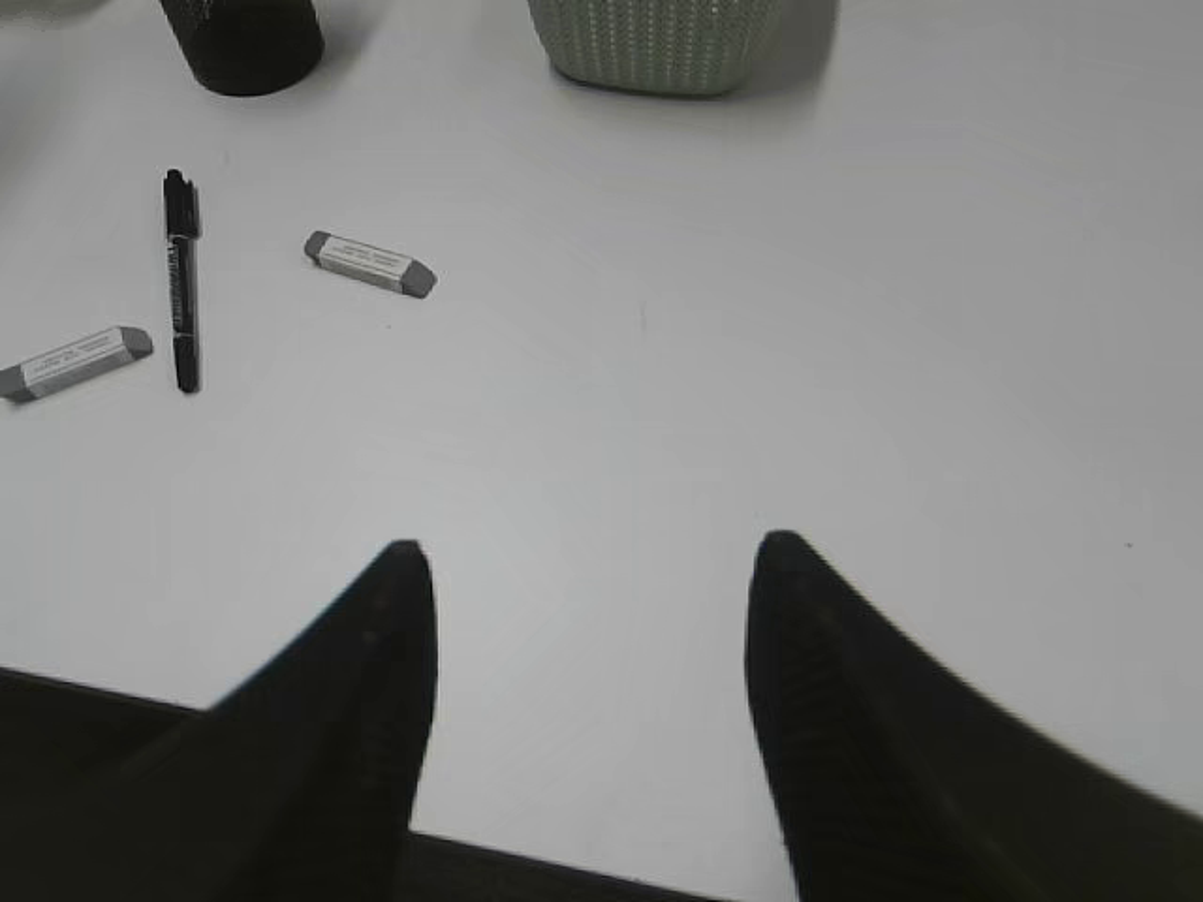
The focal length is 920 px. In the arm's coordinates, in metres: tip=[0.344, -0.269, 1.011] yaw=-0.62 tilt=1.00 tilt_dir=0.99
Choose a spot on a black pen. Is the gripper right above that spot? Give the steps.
Black pen: pixel (177, 192)
Spot straight below the gripper: (629, 863)
Offset right in the picture ≈ -0.222 m
Offset up in the picture ≈ 0.317 m
Picture right, in the arm's axes = (cos(yaw), sin(yaw)) = (cos(-0.62), sin(-0.62)) = (0.814, -0.581)
Picture up, in the arm's axes = (-sin(yaw), cos(yaw)) = (0.581, 0.814)
Move = offset right × picture right + offset up × picture up = -0.222 × (0.814, -0.581) + 0.317 × (0.581, 0.814) = (0.003, 0.387) m
Goal = tip + move = (0.344, -0.269) + (0.003, 0.387) = (0.347, 0.118) m
Length of the move = √(0.003² + 0.387²) = 0.387 m
Lined up (within 0.02 m)? 0.387 ≥ 0.02, so no
